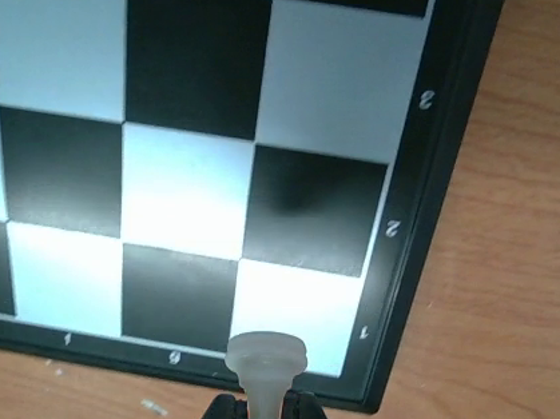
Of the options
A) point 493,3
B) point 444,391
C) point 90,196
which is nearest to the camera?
point 493,3

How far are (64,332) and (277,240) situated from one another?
0.071 metres

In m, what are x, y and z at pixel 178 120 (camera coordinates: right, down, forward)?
(-0.024, -0.021, 0.123)

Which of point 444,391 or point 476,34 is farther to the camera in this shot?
point 444,391

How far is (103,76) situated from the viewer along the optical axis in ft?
0.393

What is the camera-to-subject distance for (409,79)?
0.380ft

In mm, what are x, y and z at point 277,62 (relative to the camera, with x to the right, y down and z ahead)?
(-1, -32, 116)

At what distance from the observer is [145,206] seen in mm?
132

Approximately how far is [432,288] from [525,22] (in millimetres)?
74

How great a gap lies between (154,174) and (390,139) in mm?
57

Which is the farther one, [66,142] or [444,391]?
[444,391]

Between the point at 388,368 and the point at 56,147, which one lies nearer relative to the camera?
the point at 56,147

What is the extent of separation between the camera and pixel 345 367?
0.148 m

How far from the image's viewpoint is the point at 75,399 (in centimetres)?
18.3

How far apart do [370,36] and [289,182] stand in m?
0.037

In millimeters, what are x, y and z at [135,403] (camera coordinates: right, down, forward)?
(-52, 69, 181)

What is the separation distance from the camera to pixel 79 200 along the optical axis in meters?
0.132

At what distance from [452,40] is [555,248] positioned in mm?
70

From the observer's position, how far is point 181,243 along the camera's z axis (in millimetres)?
135

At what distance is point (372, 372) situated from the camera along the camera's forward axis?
14.7 cm

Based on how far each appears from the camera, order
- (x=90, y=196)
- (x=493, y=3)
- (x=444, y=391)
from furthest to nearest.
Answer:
(x=444, y=391)
(x=90, y=196)
(x=493, y=3)

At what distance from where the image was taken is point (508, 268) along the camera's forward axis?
0.491ft

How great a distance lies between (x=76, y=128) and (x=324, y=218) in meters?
0.064
